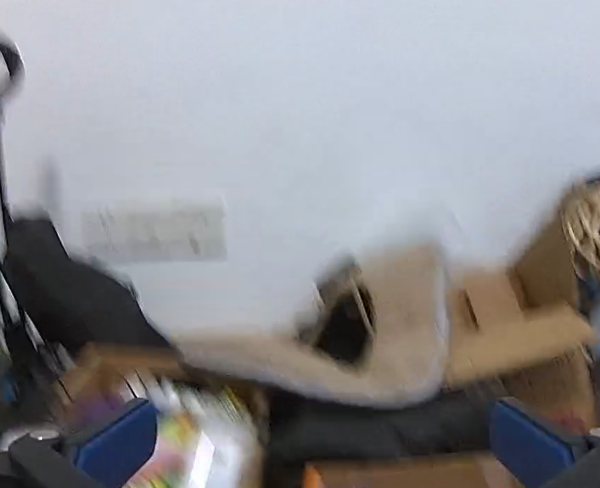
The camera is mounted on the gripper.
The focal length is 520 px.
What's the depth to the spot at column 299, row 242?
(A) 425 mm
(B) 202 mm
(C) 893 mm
C
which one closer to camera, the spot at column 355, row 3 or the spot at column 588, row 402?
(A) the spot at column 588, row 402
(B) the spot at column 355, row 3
A
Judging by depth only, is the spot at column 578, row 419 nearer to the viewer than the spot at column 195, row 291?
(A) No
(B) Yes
B
